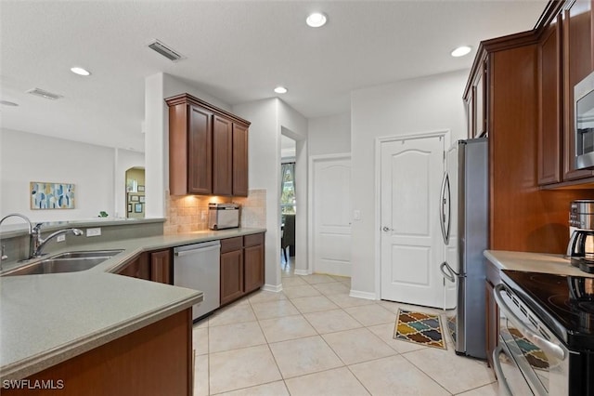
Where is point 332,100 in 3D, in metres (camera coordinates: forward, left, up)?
(4.11, -0.54, 1.47)

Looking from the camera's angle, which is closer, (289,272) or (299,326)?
(299,326)

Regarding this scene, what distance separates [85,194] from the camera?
6.72m

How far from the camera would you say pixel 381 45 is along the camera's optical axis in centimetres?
263

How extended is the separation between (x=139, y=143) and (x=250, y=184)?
14.8ft

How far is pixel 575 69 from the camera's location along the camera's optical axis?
1579mm

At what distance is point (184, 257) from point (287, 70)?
2350 mm

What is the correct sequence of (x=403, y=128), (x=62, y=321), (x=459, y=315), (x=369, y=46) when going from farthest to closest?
(x=403, y=128) → (x=369, y=46) → (x=459, y=315) → (x=62, y=321)

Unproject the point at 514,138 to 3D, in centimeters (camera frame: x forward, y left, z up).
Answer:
(207, -166, 45)

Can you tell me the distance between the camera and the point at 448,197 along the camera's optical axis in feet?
8.09

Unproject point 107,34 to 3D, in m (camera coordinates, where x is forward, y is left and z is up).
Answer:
(2.43, 1.70, 1.46)

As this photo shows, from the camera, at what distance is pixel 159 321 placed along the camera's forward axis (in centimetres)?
100

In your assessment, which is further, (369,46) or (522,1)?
(369,46)

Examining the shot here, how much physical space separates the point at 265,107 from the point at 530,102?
3.06 m

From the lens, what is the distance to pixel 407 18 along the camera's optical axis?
88.2 inches

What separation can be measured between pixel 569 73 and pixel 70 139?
8.58 m

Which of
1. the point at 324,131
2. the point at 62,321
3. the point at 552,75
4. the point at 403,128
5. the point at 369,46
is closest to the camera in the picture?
the point at 62,321

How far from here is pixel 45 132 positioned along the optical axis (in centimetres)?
587

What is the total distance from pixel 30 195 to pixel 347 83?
6.85 m

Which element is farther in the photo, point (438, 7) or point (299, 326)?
point (299, 326)

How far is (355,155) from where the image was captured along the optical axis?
3.69 m

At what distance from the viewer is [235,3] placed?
81.4 inches

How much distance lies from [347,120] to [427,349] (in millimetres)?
3559
